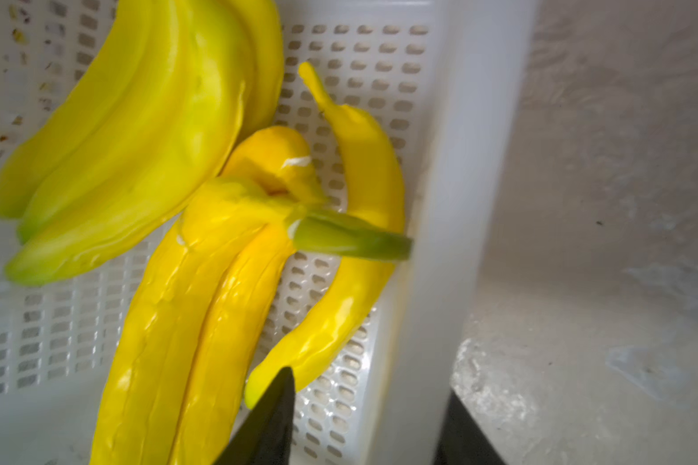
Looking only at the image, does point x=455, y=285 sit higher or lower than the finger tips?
Higher
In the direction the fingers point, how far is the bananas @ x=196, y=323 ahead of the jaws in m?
0.050 m
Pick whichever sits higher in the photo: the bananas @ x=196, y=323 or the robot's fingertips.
The bananas @ x=196, y=323
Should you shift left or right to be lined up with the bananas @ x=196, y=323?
Left
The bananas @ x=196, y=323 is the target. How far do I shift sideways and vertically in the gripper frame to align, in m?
0.083 m to the left; 0.024 m down
